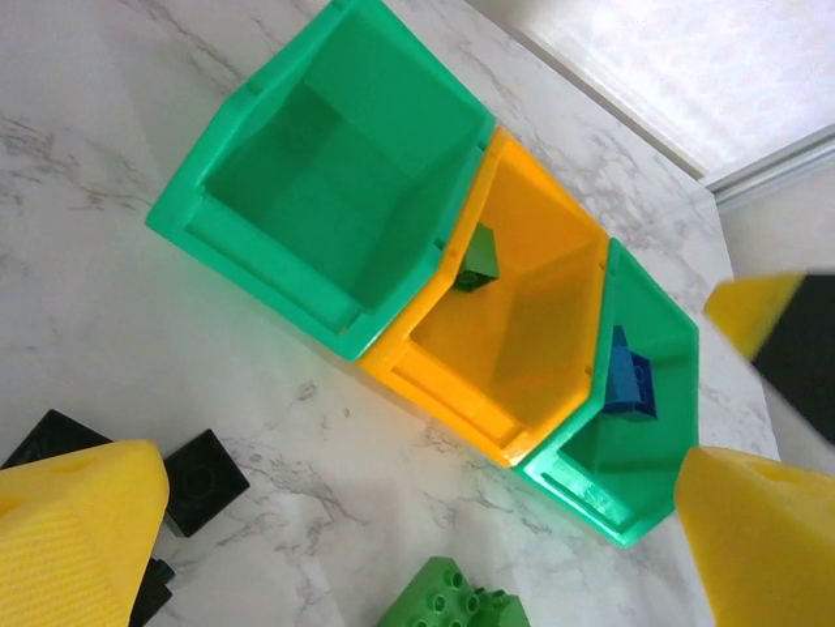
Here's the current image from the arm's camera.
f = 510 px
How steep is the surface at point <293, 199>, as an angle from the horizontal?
Around 0 deg
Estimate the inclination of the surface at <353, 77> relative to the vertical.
Around 2 deg
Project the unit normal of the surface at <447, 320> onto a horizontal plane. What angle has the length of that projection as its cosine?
Around 90 deg
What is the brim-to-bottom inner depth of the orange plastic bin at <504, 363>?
Around 8 centimetres
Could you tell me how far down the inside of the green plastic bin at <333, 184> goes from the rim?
Around 8 centimetres
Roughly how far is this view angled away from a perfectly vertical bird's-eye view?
Around 42 deg
